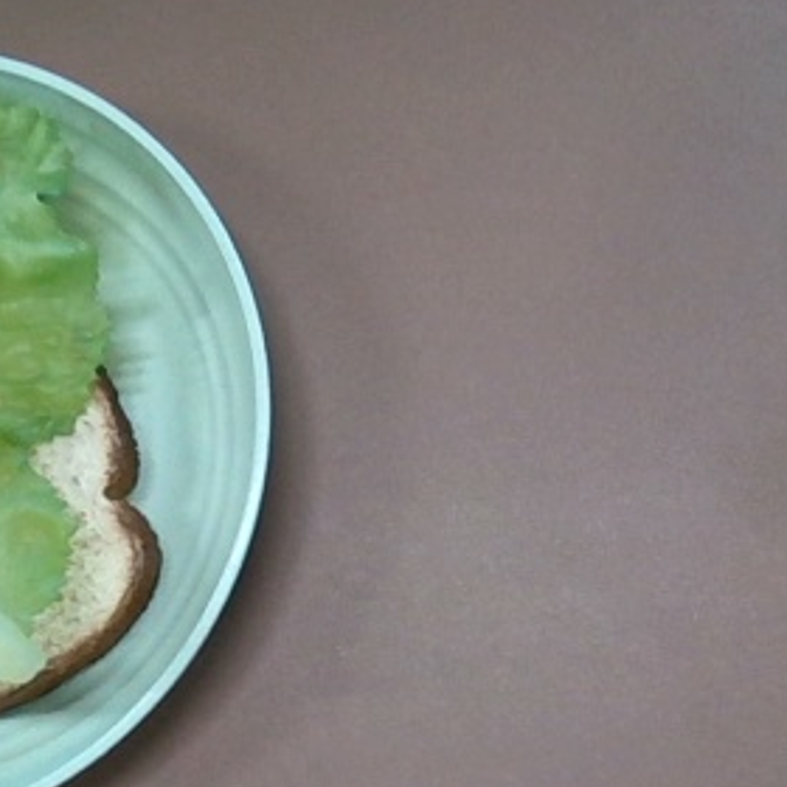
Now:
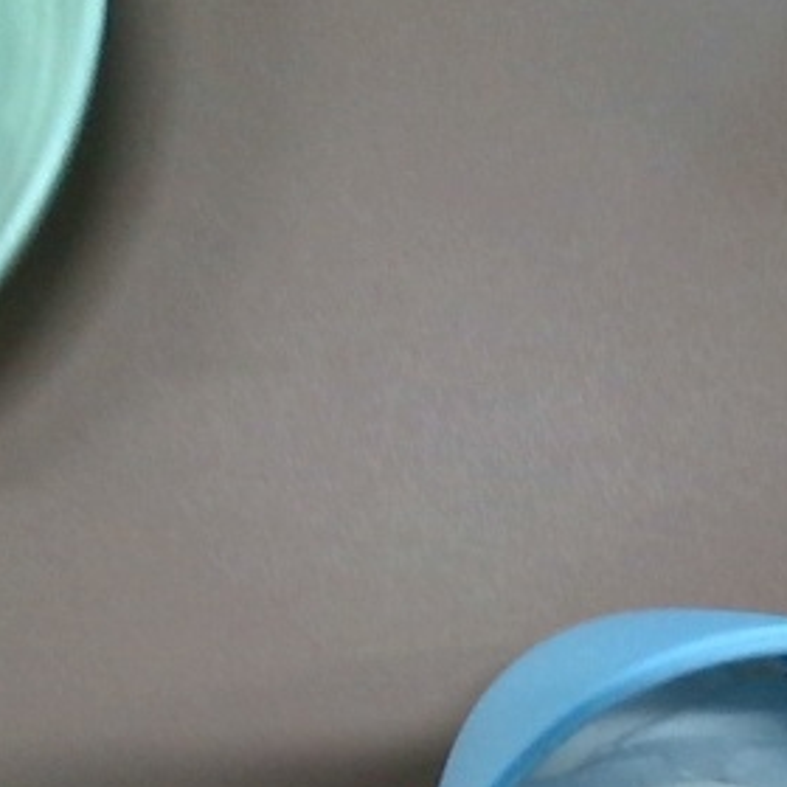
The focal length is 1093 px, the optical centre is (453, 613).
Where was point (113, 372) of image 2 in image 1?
[277, 696]
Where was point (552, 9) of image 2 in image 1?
[601, 392]
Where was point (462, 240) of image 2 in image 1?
[543, 576]
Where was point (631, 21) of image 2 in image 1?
[663, 396]
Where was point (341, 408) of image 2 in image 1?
[456, 715]
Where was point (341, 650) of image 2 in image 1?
out of view
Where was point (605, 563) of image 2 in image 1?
out of view
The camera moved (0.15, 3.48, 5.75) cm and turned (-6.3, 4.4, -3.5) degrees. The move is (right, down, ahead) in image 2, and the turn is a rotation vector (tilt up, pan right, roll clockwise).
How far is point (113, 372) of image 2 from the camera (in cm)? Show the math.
Match in image 1: (277, 696)
Lens distortion: small
With the camera's turn undone = (277, 696) rotated by (6.3, -4.4, 3.5) degrees = (189, 562)
Parallax in y = 562 - 372 = 190 px
Pixels from centre = 562 - 613 = -51 px
Depth = (focal length × move down - pixels from centre × move ahead) / parallax = (1093 × 3.48 - (-51) × 5.75) / 190 = (3803.64 - (-293.25)) / 190 = 4096.89 / 190 = 21.6 cm
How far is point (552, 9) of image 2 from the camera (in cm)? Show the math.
Match in image 1: (601, 392)
Lens distortion: small
With the camera's turn undone = (601, 392) rotated by (6.3, -4.4, 3.5) degrees = (536, 273)
Parallax in y = 273 - 9 = 264 px
Pixels from centre = 273 - 613 = -340 px
Depth = (focal length × move down - pixels from centre × move ahead) / parallax = (1093 × 3.48 - (-340) × 5.75) / 264 = (3803.64 - (-1955)) / 264 = 5758.64 / 264 = 21.8 cm
